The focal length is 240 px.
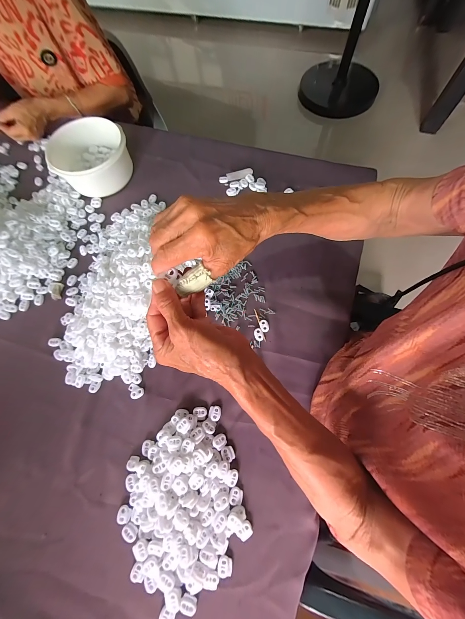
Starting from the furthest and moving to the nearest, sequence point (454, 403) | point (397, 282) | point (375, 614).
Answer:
point (397, 282) > point (375, 614) > point (454, 403)

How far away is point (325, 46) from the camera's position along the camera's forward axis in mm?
1496

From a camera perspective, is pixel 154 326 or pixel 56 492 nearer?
pixel 154 326

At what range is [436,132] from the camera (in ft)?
3.865

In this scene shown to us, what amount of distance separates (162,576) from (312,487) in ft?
0.833

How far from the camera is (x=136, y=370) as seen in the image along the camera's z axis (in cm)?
40.1

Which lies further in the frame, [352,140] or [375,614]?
[352,140]

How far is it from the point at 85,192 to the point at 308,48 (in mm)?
1840

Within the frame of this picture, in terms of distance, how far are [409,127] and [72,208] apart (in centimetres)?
157.6

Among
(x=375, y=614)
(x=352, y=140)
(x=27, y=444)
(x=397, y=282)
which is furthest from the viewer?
(x=352, y=140)

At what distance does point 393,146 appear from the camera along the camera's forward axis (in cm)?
129.7

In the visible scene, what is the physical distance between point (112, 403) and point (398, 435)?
1.303 ft

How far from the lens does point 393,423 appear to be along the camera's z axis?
0.253m

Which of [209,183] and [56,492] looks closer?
[56,492]

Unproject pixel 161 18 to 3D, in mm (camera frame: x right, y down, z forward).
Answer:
(-435, -1788, 1478)

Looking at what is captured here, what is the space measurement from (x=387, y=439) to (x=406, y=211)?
25.4cm

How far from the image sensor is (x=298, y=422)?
239mm

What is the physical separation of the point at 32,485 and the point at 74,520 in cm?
8.4

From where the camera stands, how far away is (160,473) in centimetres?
34.6

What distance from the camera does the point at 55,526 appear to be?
345 mm

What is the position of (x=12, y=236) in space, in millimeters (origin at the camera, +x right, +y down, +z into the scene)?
(-423, -140, 461)

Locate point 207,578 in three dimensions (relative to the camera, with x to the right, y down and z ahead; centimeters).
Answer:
(-3.2, 35.1, 31.4)

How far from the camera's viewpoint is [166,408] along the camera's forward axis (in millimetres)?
391
